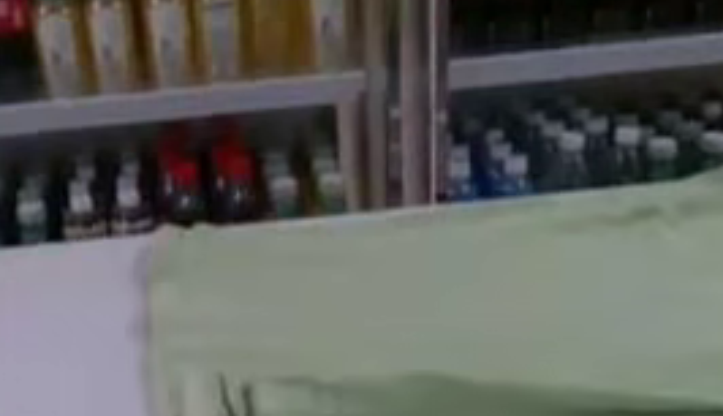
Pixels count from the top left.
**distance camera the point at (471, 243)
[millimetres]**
489 millimetres

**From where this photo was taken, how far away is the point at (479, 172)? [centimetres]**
136.7 centimetres

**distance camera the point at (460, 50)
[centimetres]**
126.7 centimetres

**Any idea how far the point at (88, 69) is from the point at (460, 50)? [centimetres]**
50.0 centimetres

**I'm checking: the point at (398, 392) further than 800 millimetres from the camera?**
nope

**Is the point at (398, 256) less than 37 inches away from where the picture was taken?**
yep

